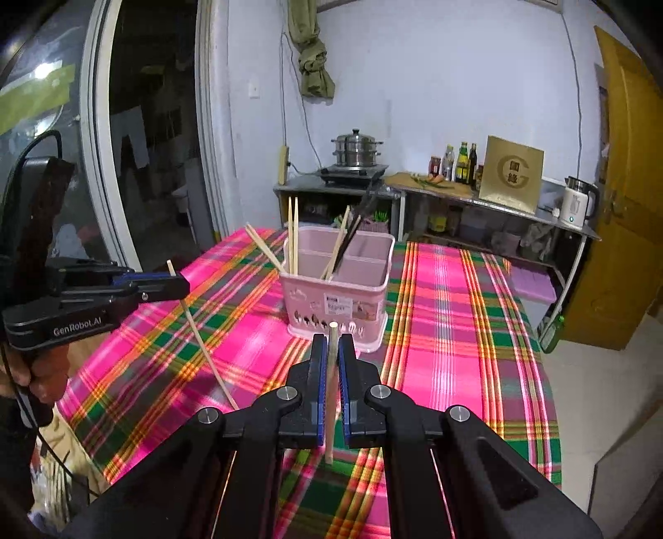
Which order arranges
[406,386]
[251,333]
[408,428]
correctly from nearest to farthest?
[408,428]
[406,386]
[251,333]

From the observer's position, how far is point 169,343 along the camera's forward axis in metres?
0.370

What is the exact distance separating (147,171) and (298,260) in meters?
2.890

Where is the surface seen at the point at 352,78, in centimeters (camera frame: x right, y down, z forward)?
(14.7, -132.7, 130.6)

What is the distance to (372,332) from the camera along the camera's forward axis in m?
0.344

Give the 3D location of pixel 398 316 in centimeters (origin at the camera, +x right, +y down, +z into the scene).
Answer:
(11.5, 6.5, 41.7)

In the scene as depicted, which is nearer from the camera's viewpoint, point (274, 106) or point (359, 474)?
point (359, 474)

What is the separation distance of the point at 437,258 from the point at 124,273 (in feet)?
1.992

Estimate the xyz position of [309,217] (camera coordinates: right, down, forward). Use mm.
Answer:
(-129, -377, 1568)

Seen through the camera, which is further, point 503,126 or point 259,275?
point 503,126

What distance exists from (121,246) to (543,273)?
2225 mm

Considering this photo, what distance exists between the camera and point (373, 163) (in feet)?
4.401

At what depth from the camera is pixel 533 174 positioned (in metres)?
0.788

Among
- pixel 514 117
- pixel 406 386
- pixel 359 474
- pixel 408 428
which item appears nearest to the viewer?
pixel 408 428

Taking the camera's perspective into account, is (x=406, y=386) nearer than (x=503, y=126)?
Yes

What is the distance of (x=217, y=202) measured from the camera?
1277 mm

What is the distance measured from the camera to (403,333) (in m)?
0.383

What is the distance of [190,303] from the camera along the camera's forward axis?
1.536 ft

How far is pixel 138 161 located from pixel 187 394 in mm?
2728

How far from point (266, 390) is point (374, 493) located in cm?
18.8

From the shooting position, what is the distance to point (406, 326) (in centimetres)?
39.4

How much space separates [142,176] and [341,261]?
9.614ft

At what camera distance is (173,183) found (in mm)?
2478
